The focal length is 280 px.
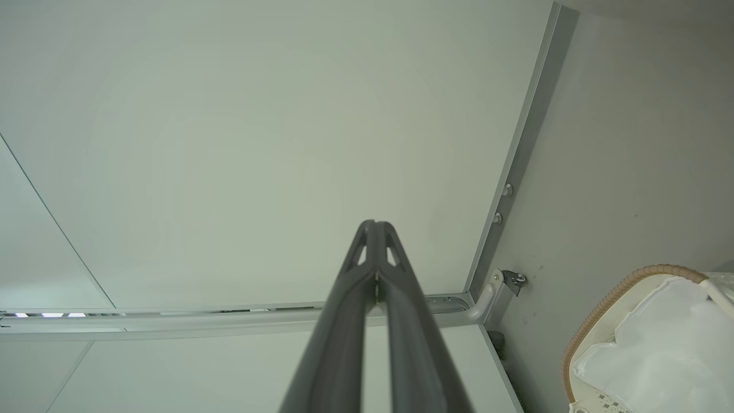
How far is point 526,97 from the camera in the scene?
24.56 inches

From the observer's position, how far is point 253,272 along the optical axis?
2.736 feet

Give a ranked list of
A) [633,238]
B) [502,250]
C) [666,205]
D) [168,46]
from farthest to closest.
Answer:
[502,250], [168,46], [633,238], [666,205]

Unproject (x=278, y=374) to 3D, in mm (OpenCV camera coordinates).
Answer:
(-226, 435, 712)

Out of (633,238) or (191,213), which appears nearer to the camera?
(633,238)

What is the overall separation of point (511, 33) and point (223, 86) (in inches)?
23.18

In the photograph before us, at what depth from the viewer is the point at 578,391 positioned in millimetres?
412

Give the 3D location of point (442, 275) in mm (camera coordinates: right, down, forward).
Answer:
(250, 230, 920)

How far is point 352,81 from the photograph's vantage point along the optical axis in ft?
1.91

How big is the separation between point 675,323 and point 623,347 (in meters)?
0.07

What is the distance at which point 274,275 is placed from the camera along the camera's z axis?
2.781ft

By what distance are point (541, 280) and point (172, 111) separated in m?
0.93

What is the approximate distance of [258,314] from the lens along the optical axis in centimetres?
86.2

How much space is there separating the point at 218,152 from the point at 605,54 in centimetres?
80.6

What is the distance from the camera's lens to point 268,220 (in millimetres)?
740

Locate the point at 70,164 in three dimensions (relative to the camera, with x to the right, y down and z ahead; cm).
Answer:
(-66.5, -9.3, 60.1)

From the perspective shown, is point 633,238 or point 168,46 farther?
point 168,46

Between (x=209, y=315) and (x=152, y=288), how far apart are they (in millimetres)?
186

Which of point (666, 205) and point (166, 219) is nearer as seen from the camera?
point (666, 205)

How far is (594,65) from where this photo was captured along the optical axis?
20.68 inches

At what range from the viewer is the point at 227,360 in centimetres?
73.8

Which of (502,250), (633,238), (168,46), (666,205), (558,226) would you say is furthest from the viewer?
(502,250)

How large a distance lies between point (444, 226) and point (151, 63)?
77.7cm
